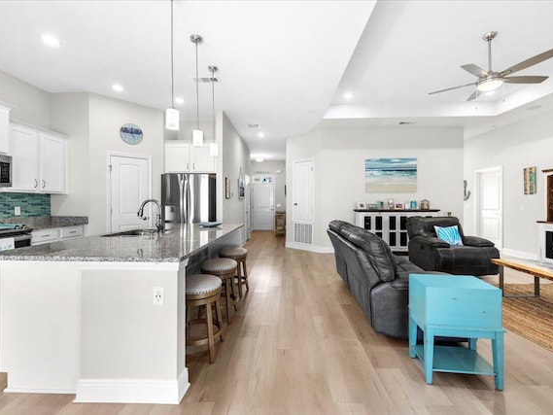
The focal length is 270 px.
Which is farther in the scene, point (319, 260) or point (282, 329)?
point (319, 260)

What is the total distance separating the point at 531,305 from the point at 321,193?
414 centimetres

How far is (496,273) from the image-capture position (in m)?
4.05

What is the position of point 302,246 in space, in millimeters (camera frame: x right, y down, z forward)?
(674, 991, 6846)

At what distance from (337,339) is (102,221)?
13.4 ft

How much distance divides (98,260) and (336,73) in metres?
3.52

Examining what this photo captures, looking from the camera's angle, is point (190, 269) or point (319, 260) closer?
point (190, 269)

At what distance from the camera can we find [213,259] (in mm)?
2840

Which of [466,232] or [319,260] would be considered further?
[466,232]

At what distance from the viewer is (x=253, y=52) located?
10.4 ft

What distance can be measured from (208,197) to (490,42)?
4748 millimetres

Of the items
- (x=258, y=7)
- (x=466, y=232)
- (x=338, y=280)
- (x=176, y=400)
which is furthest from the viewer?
(x=466, y=232)

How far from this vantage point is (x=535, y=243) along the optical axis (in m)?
5.50

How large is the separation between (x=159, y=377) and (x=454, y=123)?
279 inches

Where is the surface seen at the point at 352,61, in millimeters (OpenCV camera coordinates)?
(1081, -2076, 3811)

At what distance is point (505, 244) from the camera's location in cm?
621

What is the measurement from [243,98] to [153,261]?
3668 millimetres

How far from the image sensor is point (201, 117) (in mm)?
5491

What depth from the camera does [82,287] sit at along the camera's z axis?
1657 millimetres

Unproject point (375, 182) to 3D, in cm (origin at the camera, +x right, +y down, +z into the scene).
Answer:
(237, -60, 639)

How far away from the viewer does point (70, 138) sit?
14.0 feet

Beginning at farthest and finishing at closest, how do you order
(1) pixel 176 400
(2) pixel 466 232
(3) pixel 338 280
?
(2) pixel 466 232 → (3) pixel 338 280 → (1) pixel 176 400

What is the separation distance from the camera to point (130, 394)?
5.34ft
